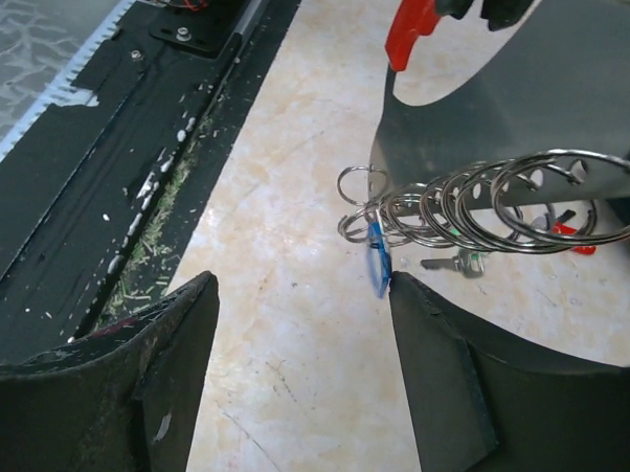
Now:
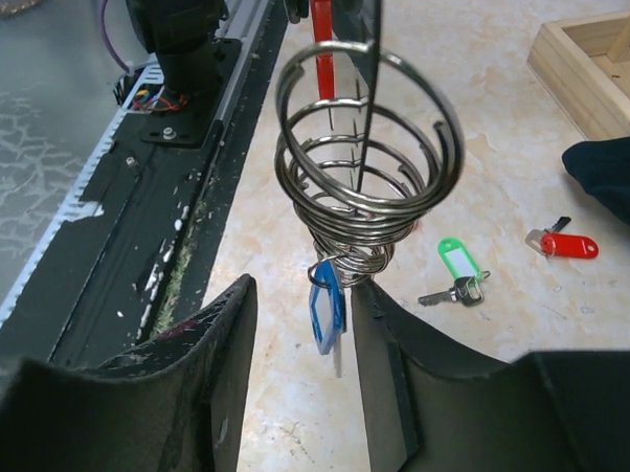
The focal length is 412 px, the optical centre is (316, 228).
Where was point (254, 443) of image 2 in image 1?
[238, 373]
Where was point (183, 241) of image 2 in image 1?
[183, 154]
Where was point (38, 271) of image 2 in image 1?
[14, 153]
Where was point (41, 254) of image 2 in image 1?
[20, 135]
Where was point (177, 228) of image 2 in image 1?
[179, 139]
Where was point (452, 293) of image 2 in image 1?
[455, 262]
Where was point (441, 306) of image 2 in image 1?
[442, 272]
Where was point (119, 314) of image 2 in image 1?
[105, 217]
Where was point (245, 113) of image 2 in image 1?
[266, 34]
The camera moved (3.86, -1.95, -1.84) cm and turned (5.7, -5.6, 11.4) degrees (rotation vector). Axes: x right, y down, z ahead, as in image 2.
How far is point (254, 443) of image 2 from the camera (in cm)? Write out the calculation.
Match in image 1: (238, 373)
Lens distortion: small
Without the rotation = (238, 373) rotated by (-5.7, 5.6, -11.4) degrees = (312, 428)
Disparity in x = 312 − 254 = 58 px
Pixels from centre = 312 − 316 = -4 px
Depth = (focal length × move right − pixels from centre × move ahead) ÷ disparity = (412 × 3.86 − (-4) × (-1.84)) ÷ 58 = (1590.32 − 7.36) ÷ 58 = 1582.96 ÷ 58 = 27.3 cm
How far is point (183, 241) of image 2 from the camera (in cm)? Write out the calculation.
Match in image 1: (183, 154)
Lens distortion: small
Without the rotation = (183, 154) rotated by (-5.7, 5.6, -11.4) degrees = (220, 220)
Disparity in x = 220 − 183 = 37 px
Pixels from centre = 220 − 316 = -96 px
Depth = (focal length × move right − pixels from centre × move ahead) ÷ disparity = (412 × 3.86 − (-96) × (-1.84)) ÷ 37 = (1590.32 − 176.64) ÷ 37 = 1413.68 ÷ 37 = 38.2 cm
